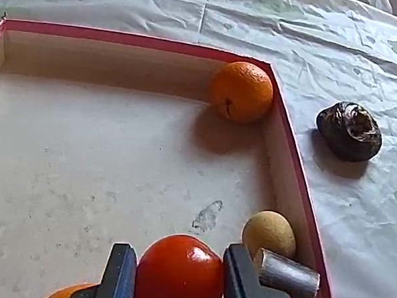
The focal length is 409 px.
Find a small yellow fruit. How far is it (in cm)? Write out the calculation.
Location: (268, 233)
Opposite edges: (242, 238), (293, 232)
Apparent span = √((293 - 242)² + (238 - 232)²) = 51 px
Physical span ≈ 2.5 cm
Depth = focal length × physical span / apparent span = 409 × 2.5 / 51 = 20.0 cm
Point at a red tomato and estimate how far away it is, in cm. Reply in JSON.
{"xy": [179, 282], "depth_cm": 11.2}
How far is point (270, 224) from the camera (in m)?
0.186
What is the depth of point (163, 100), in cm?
26.4
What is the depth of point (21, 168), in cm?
20.4
